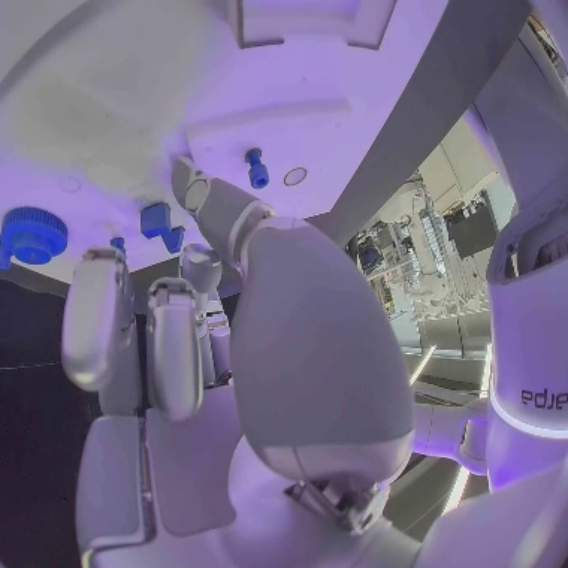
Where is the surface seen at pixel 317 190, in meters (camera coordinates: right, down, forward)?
(0.038, -0.080, 0.207)

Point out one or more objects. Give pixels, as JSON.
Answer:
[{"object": "small blue toothed gear", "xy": [32, 235]}]

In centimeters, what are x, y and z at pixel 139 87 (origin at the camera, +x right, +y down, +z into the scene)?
(-6.4, -7.3, 5.8)

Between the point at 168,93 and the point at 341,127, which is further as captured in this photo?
the point at 341,127

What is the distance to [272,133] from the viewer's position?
0.377 ft

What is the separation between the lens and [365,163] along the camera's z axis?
0.193 m

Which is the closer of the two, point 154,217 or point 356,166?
point 154,217

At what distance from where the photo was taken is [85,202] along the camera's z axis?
3.65 inches

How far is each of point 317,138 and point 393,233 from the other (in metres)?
3.417

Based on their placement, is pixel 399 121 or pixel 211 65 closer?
pixel 211 65

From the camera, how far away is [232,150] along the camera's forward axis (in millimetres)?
114

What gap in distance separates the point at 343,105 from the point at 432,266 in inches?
127.51

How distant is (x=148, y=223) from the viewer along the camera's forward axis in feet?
0.399

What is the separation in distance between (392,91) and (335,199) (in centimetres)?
14.0

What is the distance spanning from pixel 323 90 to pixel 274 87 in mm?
33

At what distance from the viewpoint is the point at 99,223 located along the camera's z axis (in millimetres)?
117

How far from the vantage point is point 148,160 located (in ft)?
0.307

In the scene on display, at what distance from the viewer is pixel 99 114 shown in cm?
5.5
